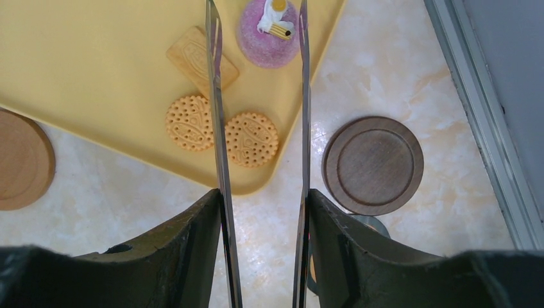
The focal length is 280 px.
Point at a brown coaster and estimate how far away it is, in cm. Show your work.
Location: (373, 157)
Endpoints: (323, 166), (423, 166)
Size in the image = 423 - 323 = 100 px
Physical size ≈ 9.0 cm
Depth = focal length × physical size / size in the image = 280 × 9.0 / 100 = 25.2 cm
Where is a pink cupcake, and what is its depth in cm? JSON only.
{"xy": [271, 51], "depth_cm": 20.8}
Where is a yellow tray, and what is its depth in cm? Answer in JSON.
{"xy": [91, 80], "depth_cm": 23.8}
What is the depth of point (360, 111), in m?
0.248
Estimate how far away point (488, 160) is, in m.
0.255
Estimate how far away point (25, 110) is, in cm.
23.8
